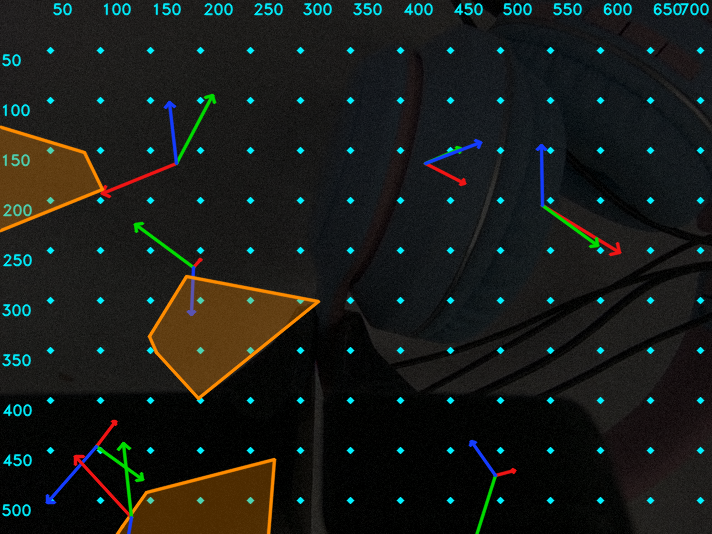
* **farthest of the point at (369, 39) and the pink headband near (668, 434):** The point at (369, 39).
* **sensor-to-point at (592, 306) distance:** 275 mm.
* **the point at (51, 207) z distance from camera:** 194 mm.
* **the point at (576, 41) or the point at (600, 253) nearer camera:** The point at (576, 41).
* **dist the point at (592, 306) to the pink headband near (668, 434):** 102 mm.
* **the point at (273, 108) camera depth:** 210 mm.
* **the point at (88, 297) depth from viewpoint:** 205 mm.
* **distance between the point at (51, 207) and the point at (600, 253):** 301 mm.
